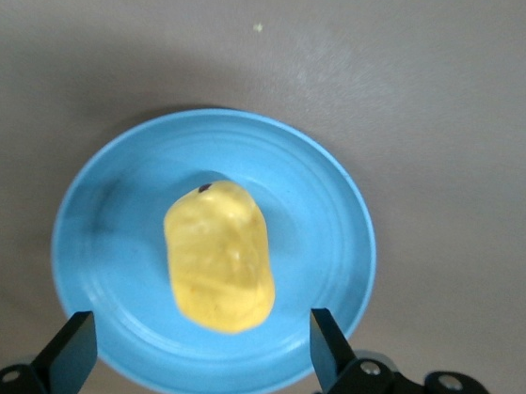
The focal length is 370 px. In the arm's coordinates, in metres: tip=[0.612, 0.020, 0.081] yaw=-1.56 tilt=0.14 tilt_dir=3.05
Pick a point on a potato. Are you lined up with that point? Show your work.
Potato: at (219, 255)
Where the gripper would land: (207, 281)
Gap right in the picture ~ 0.007 m
Gap up in the picture ~ 0.015 m
Picture right, in the arm's axes = (cos(yaw), sin(yaw)) = (cos(-1.56), sin(-1.56)) = (0.011, -1.000)
Picture up, in the arm's axes = (-sin(yaw), cos(yaw)) = (1.000, 0.011)
Move = gap right * picture right + gap up * picture up = 0.007 * (0.011, -1.000) + 0.015 * (1.000, 0.011) = (0.015, -0.007) m
Goal = tip + move = (0.612, 0.020) + (0.015, -0.007) = (0.627, 0.013) m
Distance to move = sqrt(0.015**2 + (-0.007)**2) = 0.017 m
Lined up (within 0.02 m)? 0.017 < 0.02, so yes
